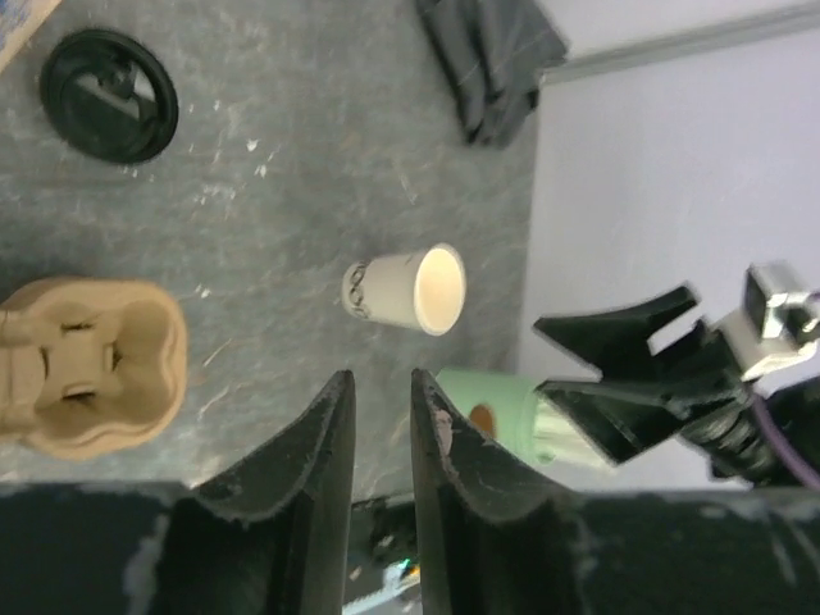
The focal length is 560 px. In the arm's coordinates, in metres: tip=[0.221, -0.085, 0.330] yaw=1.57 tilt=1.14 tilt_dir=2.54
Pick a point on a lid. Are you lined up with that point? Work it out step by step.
Lid: pixel (109, 101)
Going straight down, the gripper lands at: (33, 333)
Offset right in the picture: about 0.075 m
Offset up in the picture: about 0.160 m
Picture right, in the arm's axes = (cos(yaw), sin(yaw)) = (cos(1.57), sin(1.57)) = (0.001, 1.000)
Picture up, in the arm's axes = (-sin(yaw), cos(yaw)) = (-1.000, 0.001)
Move = offset right * picture right + offset up * picture up = 0.075 * (0.001, 1.000) + 0.160 * (-1.000, 0.001) = (-0.160, 0.075) m
Target = tip + move = (0.221, -0.085) + (-0.160, 0.075) = (0.061, -0.010) m
Length of the move = sqrt((-0.160)^2 + 0.075^2) = 0.177 m
Lined up (within 0.02 m)? 0.177 >= 0.02, so no
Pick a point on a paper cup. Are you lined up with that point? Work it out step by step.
Paper cup: pixel (404, 288)
Going straight down, the gripper lands at: (33, 333)
Offset right in the picture: about 0.318 m
Offset up in the picture: about 0.023 m
Picture right, in the arm's axes = (cos(yaw), sin(yaw)) = (cos(1.57), sin(1.57)) = (0.001, 1.000)
Picture up, in the arm's axes = (-sin(yaw), cos(yaw)) = (-1.000, 0.001)
Move = offset right * picture right + offset up * picture up = 0.318 * (0.001, 1.000) + 0.023 * (-1.000, 0.001) = (-0.023, 0.318) m
Target = tip + move = (0.221, -0.085) + (-0.023, 0.318) = (0.198, 0.233) m
Length of the move = sqrt((-0.023)^2 + 0.318^2) = 0.319 m
Lined up (within 0.02 m)? 0.319 >= 0.02, so no
